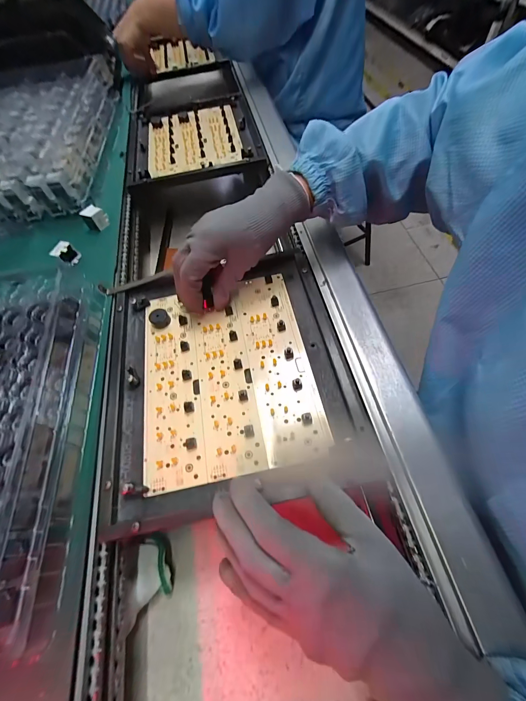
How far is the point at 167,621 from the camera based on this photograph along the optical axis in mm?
288

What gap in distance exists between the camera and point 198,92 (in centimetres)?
84.5

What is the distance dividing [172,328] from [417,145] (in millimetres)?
315

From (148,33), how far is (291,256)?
61.6cm

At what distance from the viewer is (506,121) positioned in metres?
0.212

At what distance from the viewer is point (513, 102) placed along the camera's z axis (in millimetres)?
207

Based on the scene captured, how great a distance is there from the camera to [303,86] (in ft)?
2.163

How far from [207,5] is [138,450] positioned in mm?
740

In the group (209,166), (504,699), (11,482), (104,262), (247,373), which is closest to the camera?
(504,699)

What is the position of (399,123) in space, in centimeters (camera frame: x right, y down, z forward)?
(13.4, -22.2, 28.8)

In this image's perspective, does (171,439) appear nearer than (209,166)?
Yes

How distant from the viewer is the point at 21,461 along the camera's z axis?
21.8 centimetres

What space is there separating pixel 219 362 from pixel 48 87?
0.612 metres

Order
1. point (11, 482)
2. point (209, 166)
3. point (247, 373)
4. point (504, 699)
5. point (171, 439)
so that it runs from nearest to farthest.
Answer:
1. point (504, 699)
2. point (11, 482)
3. point (171, 439)
4. point (247, 373)
5. point (209, 166)

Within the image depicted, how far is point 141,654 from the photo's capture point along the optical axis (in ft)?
0.908

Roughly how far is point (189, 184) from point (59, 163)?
7.21 inches

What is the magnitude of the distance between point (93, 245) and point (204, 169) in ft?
0.705

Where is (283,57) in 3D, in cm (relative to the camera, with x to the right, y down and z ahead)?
(4.2, -60.1, 60.5)

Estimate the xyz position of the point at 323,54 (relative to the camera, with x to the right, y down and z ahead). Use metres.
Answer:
(0.133, -0.656, 0.653)

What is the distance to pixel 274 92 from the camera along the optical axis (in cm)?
68.2

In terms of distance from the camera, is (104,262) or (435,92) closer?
(435,92)

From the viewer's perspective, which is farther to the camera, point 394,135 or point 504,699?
point 394,135

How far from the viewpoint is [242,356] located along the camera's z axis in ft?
1.020
